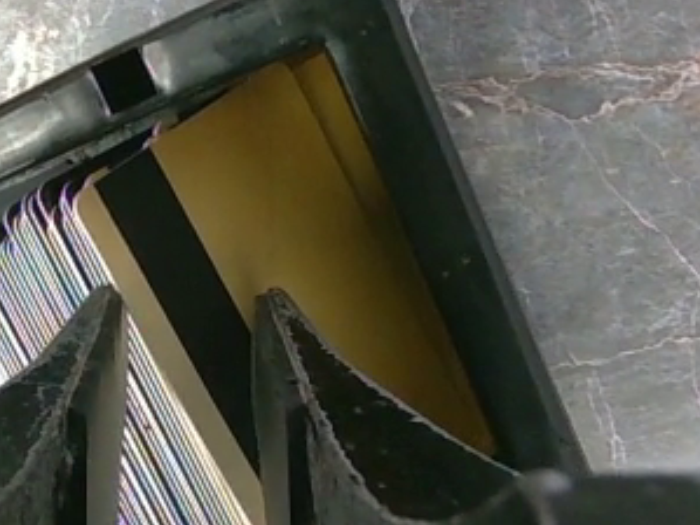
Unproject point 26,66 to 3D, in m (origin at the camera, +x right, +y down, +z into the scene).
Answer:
(-0.071, -0.043, 0.192)

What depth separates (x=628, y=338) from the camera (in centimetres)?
20.6

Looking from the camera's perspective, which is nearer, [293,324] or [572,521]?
[572,521]

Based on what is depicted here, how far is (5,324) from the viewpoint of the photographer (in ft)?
0.47

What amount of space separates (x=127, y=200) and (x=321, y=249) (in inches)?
1.27

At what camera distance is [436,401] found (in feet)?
0.50

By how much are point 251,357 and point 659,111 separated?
3.90 inches

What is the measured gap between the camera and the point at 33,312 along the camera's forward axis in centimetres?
14.2

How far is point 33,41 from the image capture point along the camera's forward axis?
0.626 feet

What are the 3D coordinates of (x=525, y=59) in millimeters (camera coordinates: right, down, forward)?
(35, -41, 189)

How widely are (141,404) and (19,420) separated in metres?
0.07

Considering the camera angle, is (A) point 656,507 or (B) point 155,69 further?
(B) point 155,69

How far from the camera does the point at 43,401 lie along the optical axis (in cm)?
9.4

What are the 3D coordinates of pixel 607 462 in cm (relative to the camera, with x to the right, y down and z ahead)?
(5.5, 4.3, 21.4)

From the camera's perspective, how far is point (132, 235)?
0.467 feet

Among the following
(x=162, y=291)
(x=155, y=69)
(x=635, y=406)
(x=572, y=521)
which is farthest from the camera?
(x=635, y=406)

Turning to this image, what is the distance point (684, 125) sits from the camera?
19.2cm

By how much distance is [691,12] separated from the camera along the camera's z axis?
18.5 centimetres

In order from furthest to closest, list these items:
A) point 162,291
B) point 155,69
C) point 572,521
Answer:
1. point 162,291
2. point 155,69
3. point 572,521

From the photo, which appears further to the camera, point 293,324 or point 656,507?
point 293,324

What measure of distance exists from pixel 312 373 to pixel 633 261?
113 millimetres

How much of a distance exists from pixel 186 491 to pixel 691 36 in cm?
12.9

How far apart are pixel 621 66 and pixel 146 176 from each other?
10.1cm
